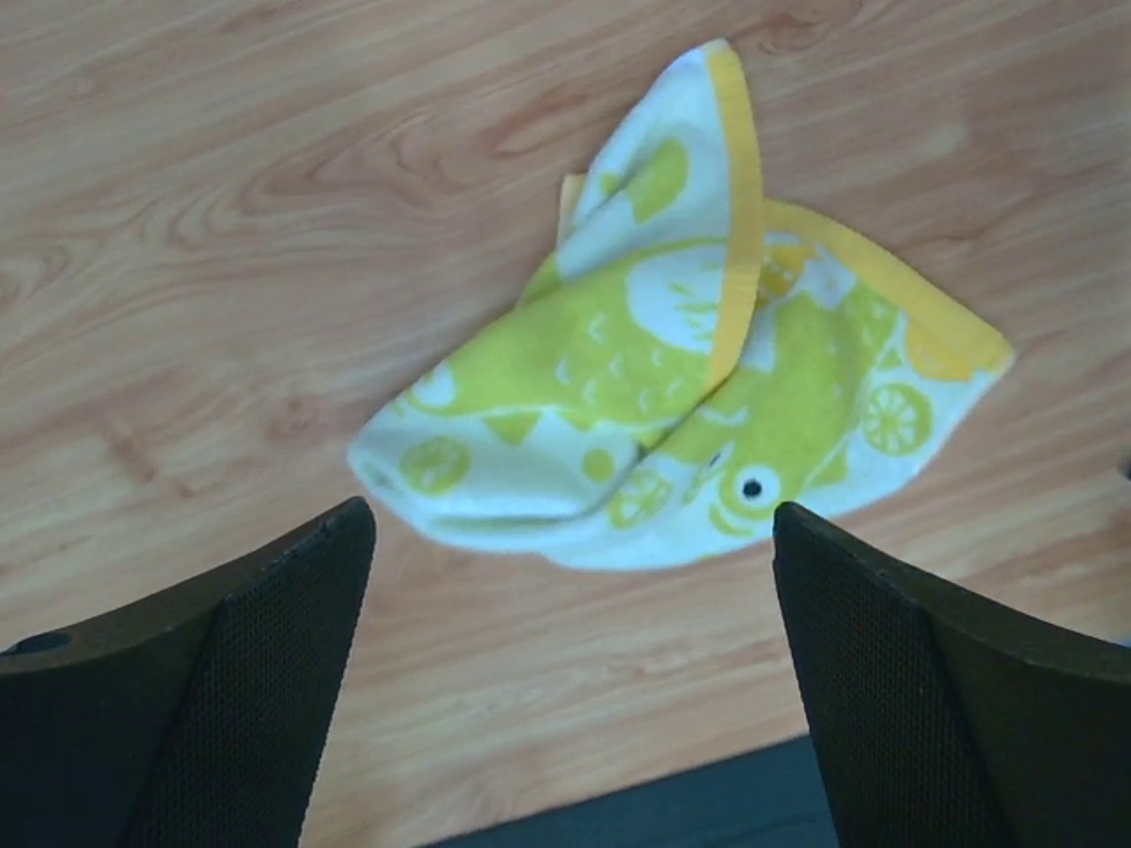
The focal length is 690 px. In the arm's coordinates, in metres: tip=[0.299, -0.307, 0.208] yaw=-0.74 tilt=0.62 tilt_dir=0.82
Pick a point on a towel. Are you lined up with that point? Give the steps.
Towel: at (716, 357)
Spot straight below the gripper: (573, 394)
Error right in the image: about 0.059 m
Error up in the image: about 0.016 m
Image right, in the arm's axes = (cos(yaw), sin(yaw)) = (cos(-0.74), sin(-0.74)) = (0.738, -0.674)
Image up, in the arm's axes = (-sin(yaw), cos(yaw)) = (0.674, 0.738)
Move = error right * image right + error up * image up = 0.059 * (0.738, -0.674) + 0.016 * (0.674, 0.738) = (0.054, -0.028) m
Target = tip + move = (0.299, -0.307) + (0.054, -0.028) = (0.353, -0.335) m
Length of the move = sqrt(0.054^2 + (-0.028)^2) = 0.061 m
Lined up (within 0.02 m)? 0.061 >= 0.02, so no
